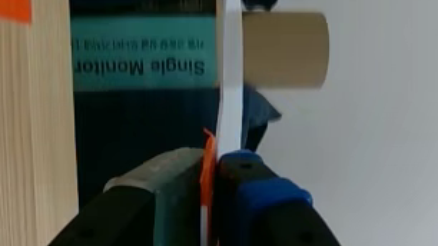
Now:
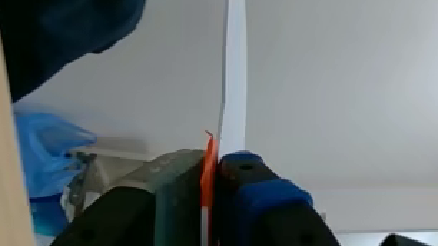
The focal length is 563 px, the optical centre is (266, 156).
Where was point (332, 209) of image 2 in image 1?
out of view
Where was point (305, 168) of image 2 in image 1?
out of view
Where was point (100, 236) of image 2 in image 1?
on the gripper
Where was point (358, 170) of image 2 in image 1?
out of view
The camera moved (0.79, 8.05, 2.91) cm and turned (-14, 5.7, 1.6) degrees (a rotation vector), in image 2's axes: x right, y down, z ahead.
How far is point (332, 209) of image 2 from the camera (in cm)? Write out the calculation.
In image 1: out of view, so can't triangulate
Depth by eye ≈ 251.6 cm
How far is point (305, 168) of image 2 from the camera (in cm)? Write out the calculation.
In image 1: out of view, so can't triangulate
Depth by eye ≈ 229.6 cm
